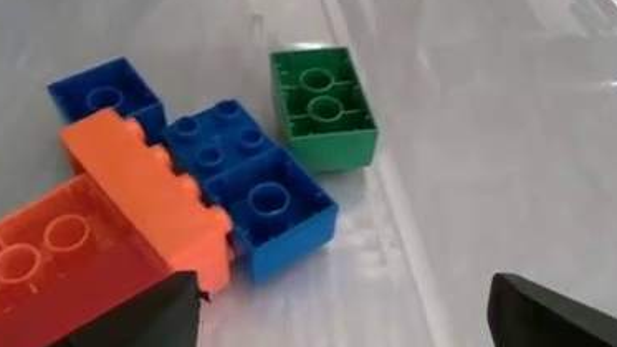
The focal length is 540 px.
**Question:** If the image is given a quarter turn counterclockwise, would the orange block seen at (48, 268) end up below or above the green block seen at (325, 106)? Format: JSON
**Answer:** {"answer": "below"}

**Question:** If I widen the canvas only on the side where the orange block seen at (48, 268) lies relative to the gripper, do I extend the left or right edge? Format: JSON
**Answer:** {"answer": "left"}

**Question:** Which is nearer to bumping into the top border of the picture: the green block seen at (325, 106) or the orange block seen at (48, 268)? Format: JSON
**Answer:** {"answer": "the green block"}

